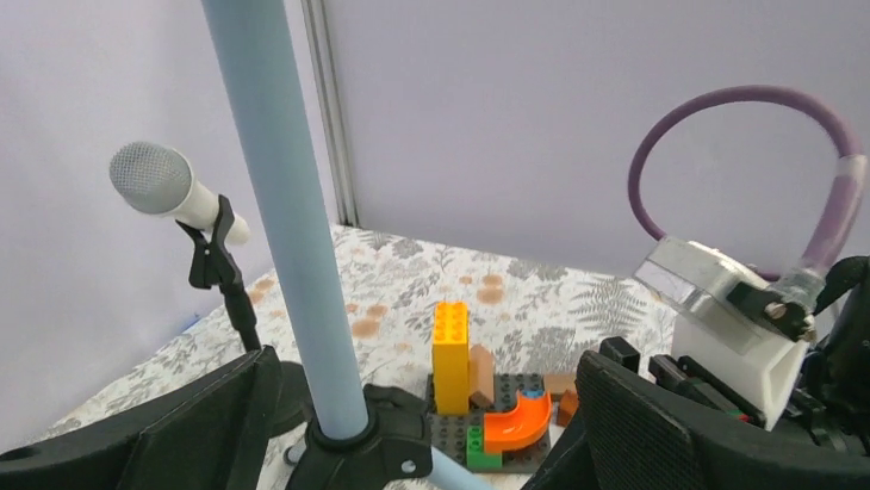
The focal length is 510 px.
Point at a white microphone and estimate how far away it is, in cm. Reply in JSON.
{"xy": [156, 184], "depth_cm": 33.3}
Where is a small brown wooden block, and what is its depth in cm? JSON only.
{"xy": [479, 357], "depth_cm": 55.6}
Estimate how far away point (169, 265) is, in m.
0.677
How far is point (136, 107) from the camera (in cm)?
59.4
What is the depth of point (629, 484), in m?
0.108
